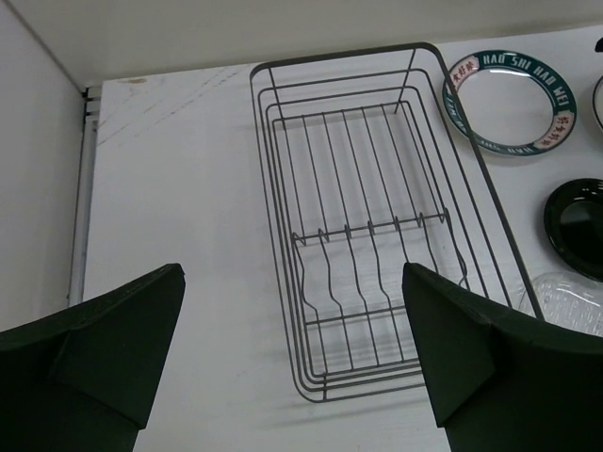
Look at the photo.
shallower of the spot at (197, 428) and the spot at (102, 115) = The spot at (197, 428)
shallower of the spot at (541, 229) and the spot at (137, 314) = The spot at (137, 314)
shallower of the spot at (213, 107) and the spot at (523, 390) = The spot at (523, 390)
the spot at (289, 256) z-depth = 48.9 centimetres
